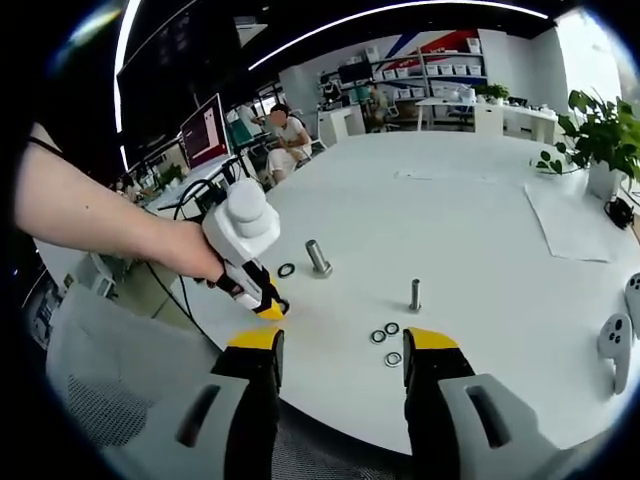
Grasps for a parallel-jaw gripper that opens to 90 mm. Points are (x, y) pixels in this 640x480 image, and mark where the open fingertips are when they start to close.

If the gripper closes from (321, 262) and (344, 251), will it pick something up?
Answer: No

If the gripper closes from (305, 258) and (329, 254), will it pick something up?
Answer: Yes

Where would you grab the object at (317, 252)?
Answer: [[306, 263], [328, 253]]

